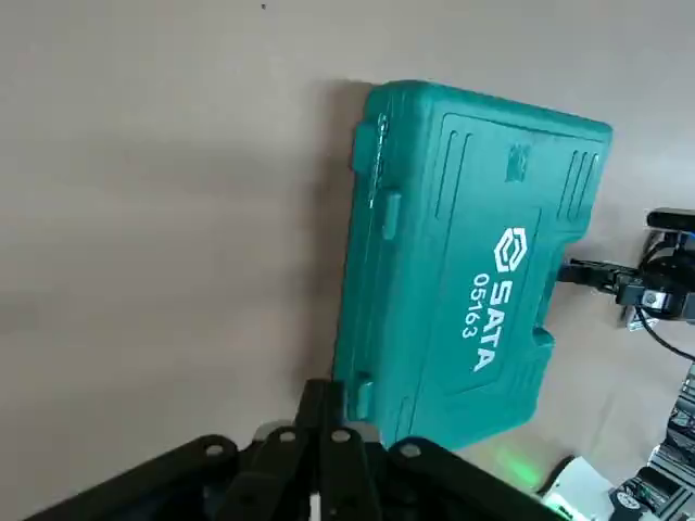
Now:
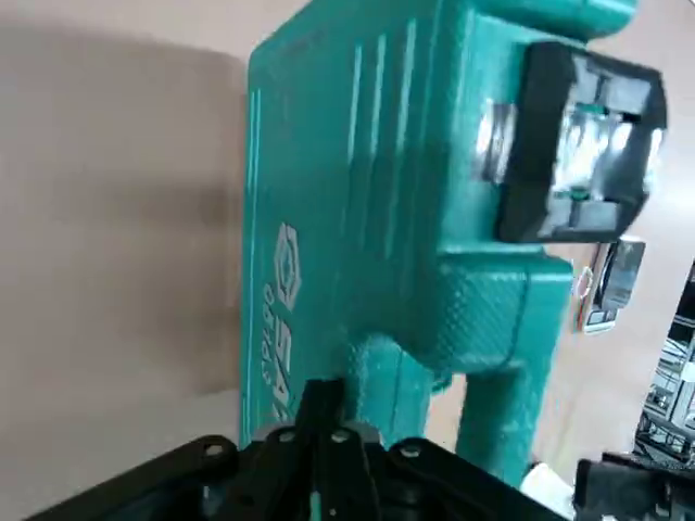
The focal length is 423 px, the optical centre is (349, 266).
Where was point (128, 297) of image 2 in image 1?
[209, 317]
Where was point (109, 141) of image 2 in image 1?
[196, 165]
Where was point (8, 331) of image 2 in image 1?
[102, 354]
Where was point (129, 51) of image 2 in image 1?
[217, 73]
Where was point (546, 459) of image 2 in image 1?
[581, 452]
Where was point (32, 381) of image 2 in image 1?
[123, 399]
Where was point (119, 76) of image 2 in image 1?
[208, 99]
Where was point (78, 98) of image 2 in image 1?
[169, 123]
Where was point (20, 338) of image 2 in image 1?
[113, 359]
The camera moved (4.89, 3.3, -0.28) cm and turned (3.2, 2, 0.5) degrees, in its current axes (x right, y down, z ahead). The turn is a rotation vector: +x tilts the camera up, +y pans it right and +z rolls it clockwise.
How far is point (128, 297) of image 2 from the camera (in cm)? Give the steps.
Match in image 1: (209, 317)
Lens distortion: small
Corrected for the turn = (209, 317) rotated by (-3.2, -2, -0.5) degrees = (192, 343)
Parallax in x = 192 - 128 = 64 px
Pixels from centre = 192 - 349 = -157 px
Depth = (focal length · move right - pixels from centre · move ahead) / parallax = (423 · 4.89 - (-157) · (-0.28)) / 64 = (2068.47 - 43.96) / 64 = 2024.51 / 64 = 31.6 cm
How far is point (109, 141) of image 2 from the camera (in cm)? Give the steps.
Match in image 1: (196, 165)
Lens distortion: small
Corrected for the turn = (196, 165) rotated by (-3.2, -2, -0.5) degrees = (180, 190)
Parallax in x = 180 - 109 = 71 px
Pixels from centre = 180 - 349 = -169 px
Depth = (focal length · move right - pixels from centre · move ahead) / parallax = (423 · 4.89 - (-169) · (-0.28)) / 71 = (2068.47 - 47.32) / 71 = 2021.15 / 71 = 28.5 cm
